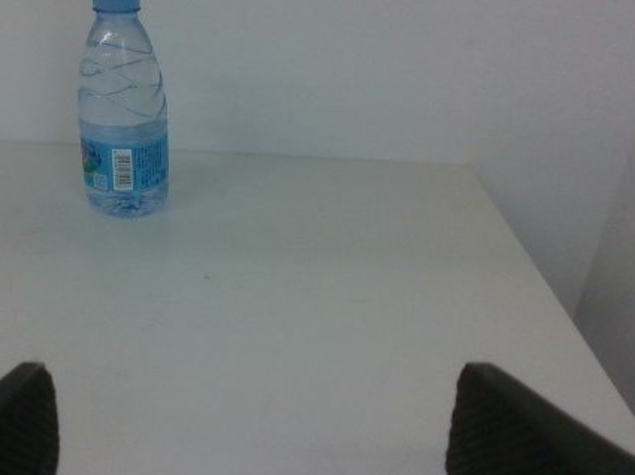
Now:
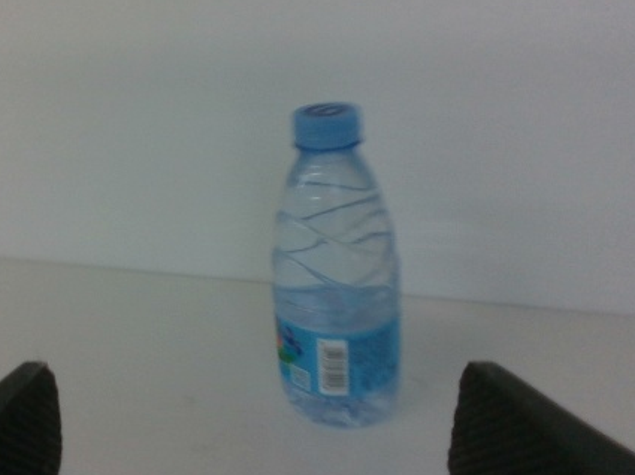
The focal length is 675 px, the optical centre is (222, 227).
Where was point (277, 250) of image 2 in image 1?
[80, 89]
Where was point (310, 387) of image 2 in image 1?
[107, 187]
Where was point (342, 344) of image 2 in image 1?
[129, 152]
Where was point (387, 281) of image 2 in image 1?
[158, 112]
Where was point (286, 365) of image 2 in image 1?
[90, 175]
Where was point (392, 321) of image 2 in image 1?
[162, 138]
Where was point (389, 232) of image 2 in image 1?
[160, 85]
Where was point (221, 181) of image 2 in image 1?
[31, 58]
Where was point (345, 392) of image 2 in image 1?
[131, 187]
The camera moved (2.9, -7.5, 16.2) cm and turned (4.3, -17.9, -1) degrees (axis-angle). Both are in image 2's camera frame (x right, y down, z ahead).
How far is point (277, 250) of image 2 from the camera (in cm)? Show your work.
In image 1: (80, 89)
Lens distortion: small
With the camera's turn undone = (80, 89) rotated by (-4.3, 17.9, 1) degrees = (296, 143)
Shift in y = 143 − 250 = -107 px
Pixels from centre = 143 − 227 = -84 px
Depth = (focal length × move down − pixels from centre × move ahead) / shift = (675 × (-7.5) − (-84) × 16.2) / (-107) = (-5062.5 − (-1360.8)) / (-107) = -3701.7 / (-107) = 34.6 cm
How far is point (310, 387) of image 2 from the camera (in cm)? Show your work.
In image 1: (107, 187)
Lens distortion: small
With the camera's turn undone = (107, 187) rotated by (-4.3, 17.9, 1) degrees = (320, 238)
Shift in y = 238 − 387 = -149 px
Pixels from centre = 238 − 227 = 11 px
Depth = (focal length × move down − pixels from centre × move ahead) / shift = (675 × (-7.5) − 11 × 16.2) / (-149) = (-5062.5 − 178.2) / (-149) = -5240.7 / (-149) = 35.2 cm
